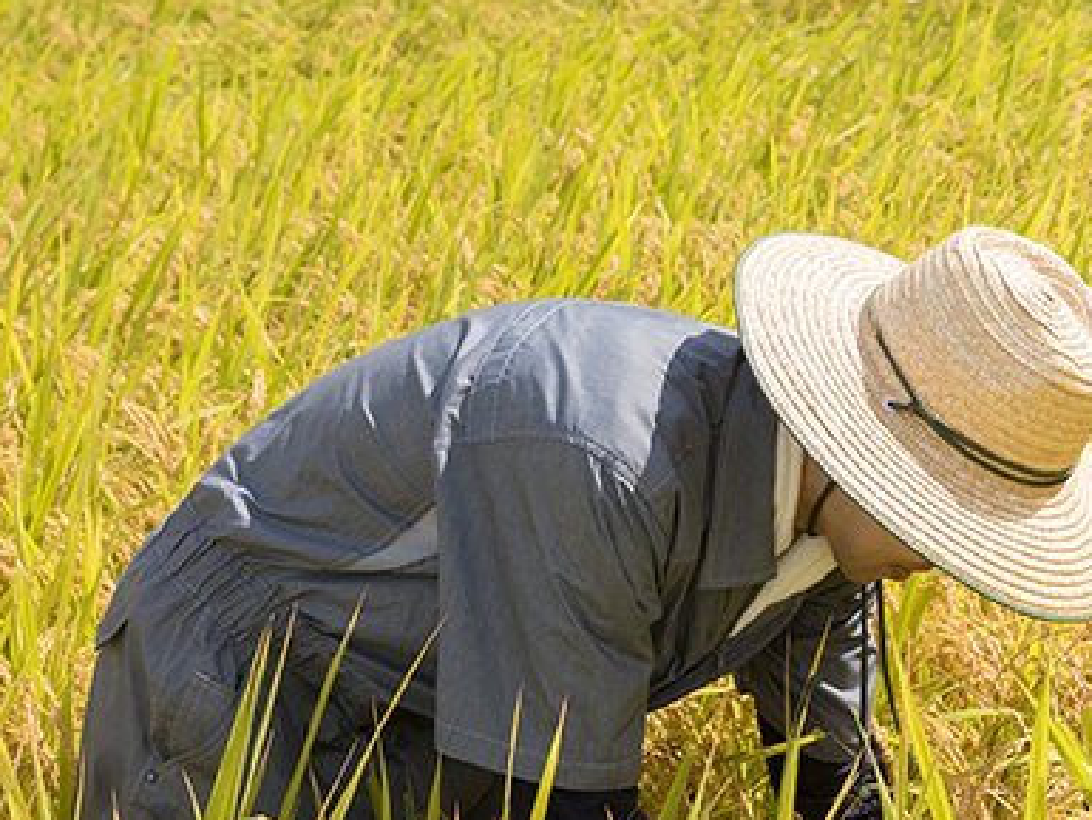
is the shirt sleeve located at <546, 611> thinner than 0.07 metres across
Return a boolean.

false

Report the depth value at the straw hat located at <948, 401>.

approx. 1.61 metres

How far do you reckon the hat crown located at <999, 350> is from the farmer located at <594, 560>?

approx. 0.33 metres

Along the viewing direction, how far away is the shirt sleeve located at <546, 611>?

approx. 1.58 metres

